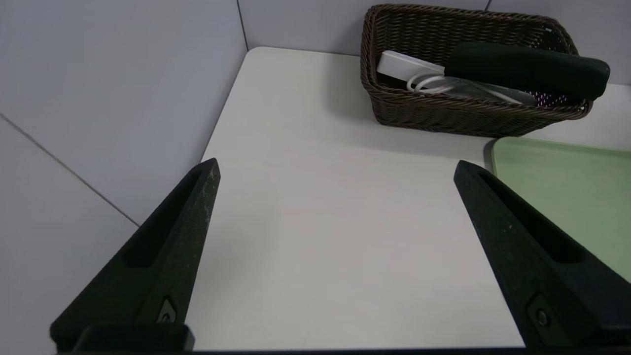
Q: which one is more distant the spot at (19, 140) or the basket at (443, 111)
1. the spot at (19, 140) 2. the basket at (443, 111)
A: 2.
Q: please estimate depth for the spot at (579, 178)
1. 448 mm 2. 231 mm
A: 1.
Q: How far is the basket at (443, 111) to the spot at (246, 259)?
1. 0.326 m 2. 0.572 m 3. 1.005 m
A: 1.
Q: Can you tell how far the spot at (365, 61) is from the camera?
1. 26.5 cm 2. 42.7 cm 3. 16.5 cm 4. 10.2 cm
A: 2.
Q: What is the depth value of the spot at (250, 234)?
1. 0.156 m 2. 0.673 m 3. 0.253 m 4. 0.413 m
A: 4.
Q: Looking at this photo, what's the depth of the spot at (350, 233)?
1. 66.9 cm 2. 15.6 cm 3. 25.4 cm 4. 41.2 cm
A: 4.
